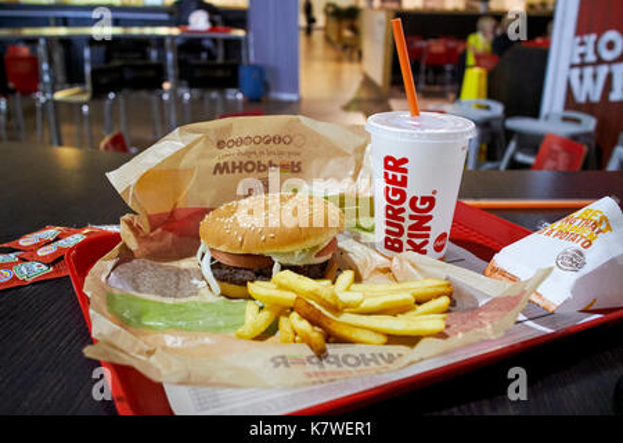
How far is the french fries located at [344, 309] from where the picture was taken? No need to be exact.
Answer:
approx. 21 inches
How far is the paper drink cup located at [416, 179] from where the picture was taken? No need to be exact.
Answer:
approx. 24 inches
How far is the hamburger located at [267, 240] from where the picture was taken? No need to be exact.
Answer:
approx. 24 inches
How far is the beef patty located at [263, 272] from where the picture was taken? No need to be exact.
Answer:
approx. 25 inches
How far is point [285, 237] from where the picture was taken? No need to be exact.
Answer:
approx. 24 inches
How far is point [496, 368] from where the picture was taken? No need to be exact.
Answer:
approx. 20 inches
